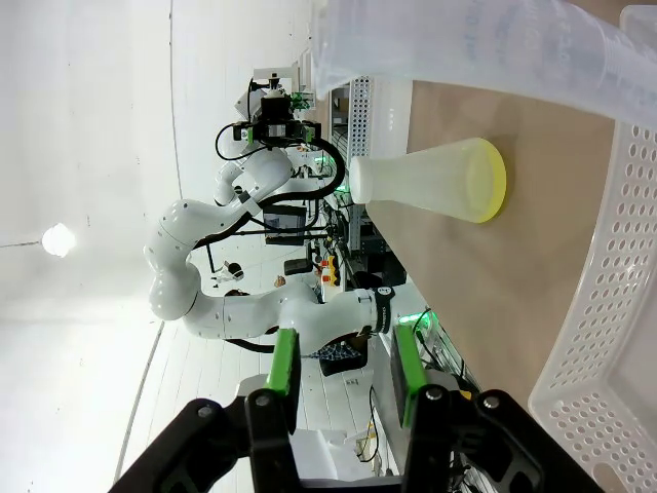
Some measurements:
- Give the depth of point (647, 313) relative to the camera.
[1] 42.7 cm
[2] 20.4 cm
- 2
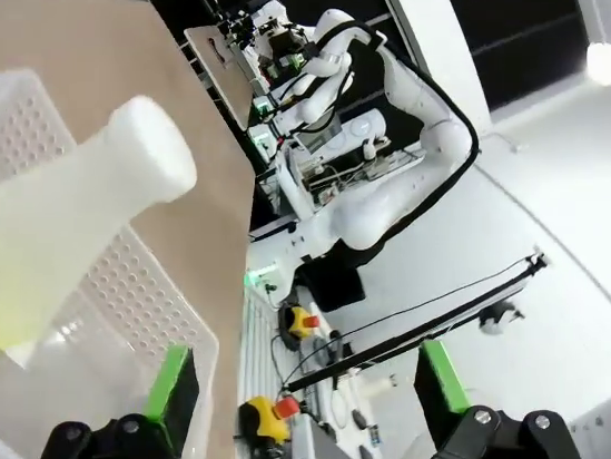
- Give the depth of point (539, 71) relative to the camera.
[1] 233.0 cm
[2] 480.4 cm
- 2
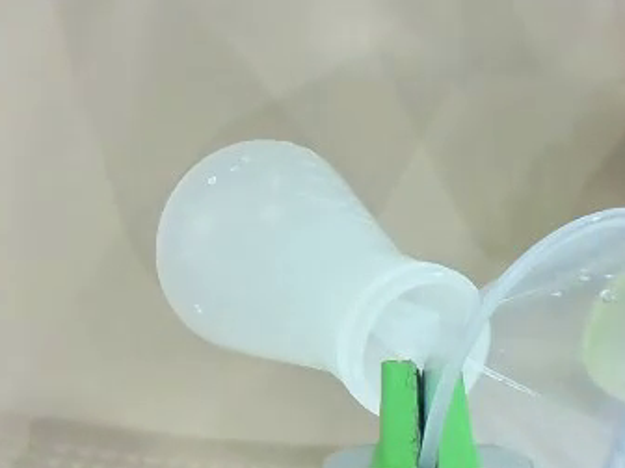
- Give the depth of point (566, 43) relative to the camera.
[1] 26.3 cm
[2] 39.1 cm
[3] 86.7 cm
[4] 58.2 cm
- 2
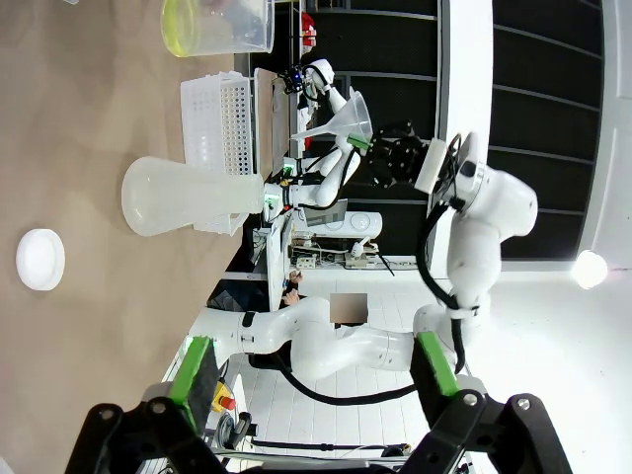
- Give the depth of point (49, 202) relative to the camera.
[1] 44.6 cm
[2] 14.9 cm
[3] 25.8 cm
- 3
